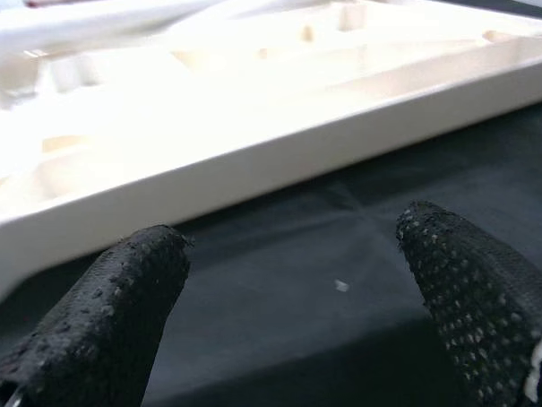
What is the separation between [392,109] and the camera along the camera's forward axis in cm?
17.9

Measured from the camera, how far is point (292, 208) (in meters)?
0.18

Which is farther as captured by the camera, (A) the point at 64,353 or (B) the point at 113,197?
(B) the point at 113,197

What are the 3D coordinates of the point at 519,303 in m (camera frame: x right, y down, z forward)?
(0.041, 0.017, 0.061)

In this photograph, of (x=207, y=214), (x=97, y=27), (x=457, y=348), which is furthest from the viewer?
(x=97, y=27)

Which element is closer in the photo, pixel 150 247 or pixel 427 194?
pixel 150 247

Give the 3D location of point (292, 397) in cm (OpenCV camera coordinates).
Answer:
(0.7, 6.3, 11.7)

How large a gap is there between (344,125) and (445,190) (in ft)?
0.20

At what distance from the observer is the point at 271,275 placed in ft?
0.50

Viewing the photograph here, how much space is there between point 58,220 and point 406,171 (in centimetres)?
16.8

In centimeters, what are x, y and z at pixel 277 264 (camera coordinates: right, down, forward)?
(0.3, 2.6, 15.6)

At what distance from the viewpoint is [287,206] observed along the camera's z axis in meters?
0.18

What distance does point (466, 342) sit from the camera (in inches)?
2.86

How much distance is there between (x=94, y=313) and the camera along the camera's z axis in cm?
6.0

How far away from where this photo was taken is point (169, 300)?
0.286 feet

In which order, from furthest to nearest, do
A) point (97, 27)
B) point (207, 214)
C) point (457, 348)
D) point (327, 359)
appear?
point (97, 27) → point (207, 214) → point (327, 359) → point (457, 348)

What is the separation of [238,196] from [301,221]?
1.27 inches

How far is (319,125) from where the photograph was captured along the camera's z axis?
16.7 cm

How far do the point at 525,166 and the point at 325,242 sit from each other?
0.12m

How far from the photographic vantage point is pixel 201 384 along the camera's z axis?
0.395ft

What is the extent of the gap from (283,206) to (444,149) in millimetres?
105

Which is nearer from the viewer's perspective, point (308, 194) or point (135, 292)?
point (135, 292)

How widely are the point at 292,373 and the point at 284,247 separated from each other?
0.182ft
